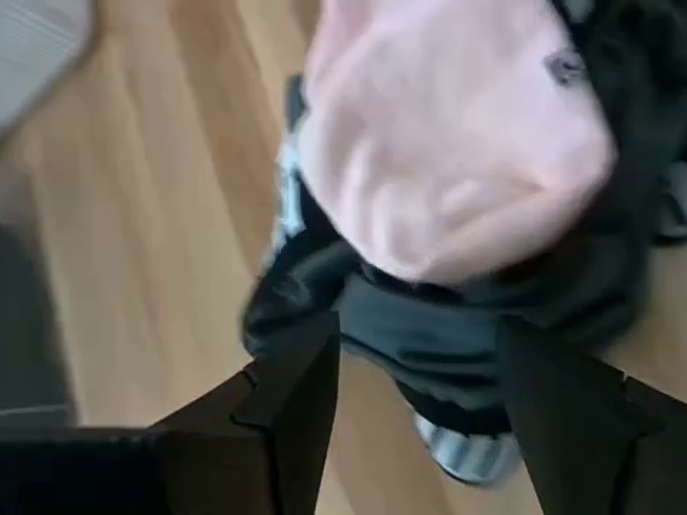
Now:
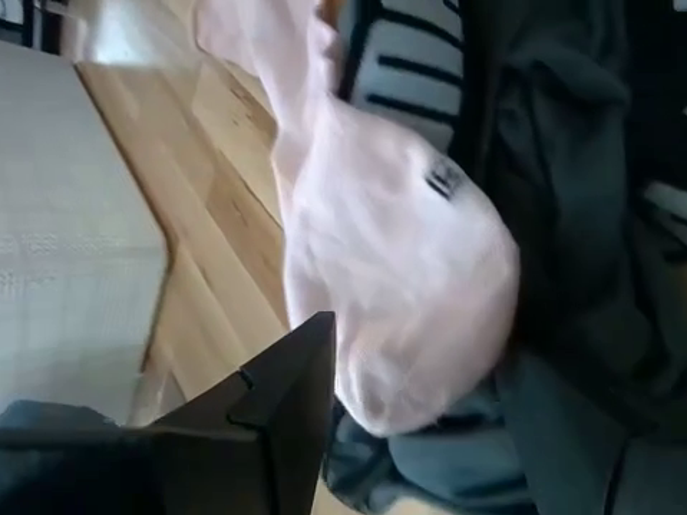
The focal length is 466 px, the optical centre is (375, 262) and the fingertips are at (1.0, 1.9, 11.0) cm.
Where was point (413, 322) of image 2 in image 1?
[469, 188]
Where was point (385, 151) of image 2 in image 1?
[515, 17]
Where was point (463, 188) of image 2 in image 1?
[581, 83]
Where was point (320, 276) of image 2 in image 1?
[363, 109]
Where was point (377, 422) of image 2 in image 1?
[407, 269]
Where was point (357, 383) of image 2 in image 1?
[382, 228]
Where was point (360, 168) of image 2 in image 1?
[482, 23]
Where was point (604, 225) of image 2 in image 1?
[650, 173]
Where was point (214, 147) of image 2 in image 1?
out of view
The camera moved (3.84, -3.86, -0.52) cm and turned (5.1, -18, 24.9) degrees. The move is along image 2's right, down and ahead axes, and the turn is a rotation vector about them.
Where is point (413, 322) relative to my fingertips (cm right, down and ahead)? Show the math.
In image 1: (469, 188)
Lens distortion: small
Without the rotation = (469, 188) rotated by (-5.1, 18, -24.9) degrees = (593, 154)
Disparity in x = 593 − 413 = 180 px
Pixels from centre = 593 − 375 = 218 px
Depth = (focal length × move right − pixels from centre × move ahead) ÷ disparity = (466 × 3.84 − 218 × (-0.52)) ÷ 180 = (1789.44 − (-113.36)) ÷ 180 = 1902.8 ÷ 180 = 10.6 cm
Right of the camera = (x − centre x) × depth ÷ focal length = (413 − 375) × 10.6 ÷ 466 = 0.9 cm
Down from the camera = (y − centre y) × depth ÷ focal length = (322 − 262) × 10.6 ÷ 466 = 1.4 cm
Offset = (right, down, depth) − fingertips = (0.9, 1.4, 10.6) − (1.0, 1.9, 11.0) = (-0.1, -0.5, -0.4) cm
Between the fingers? yes
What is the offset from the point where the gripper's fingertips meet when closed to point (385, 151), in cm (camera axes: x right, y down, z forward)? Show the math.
In image 1: (515, 17)
Lens distortion: small
Without the rotation = (515, 17) rotated by (-5.1, 18, -24.9) degrees = (556, -27)
Disparity in y = -27 − 151 = -178 px
Pixels from centre = -27 − 262 = -289 px
Depth = (focal length × move down − pixels from centre × move ahead) ÷ disparity = (466 × (-3.86) − (-289) × (-0.52)) ÷ (-178) = (-1798.76 − 150.28) ÷ (-178) = -1949.04 ÷ (-178) = 10.9 cm
Right of the camera = (x − centre x) × depth ÷ focal length = (385 − 375) × 10.9 ÷ 466 = 0.2 cm
Down from the camera = (y − centre y) × depth ÷ focal length = (151 − 262) × 10.9 ÷ 466 = -2.6 cm
Offset = (right, down, depth) − fingertips = (0.2, -2.6, 10.9) − (1.0, 1.9, 11.0) = (-0.8, -4.5, -0.1) cm
Between the fingers? no
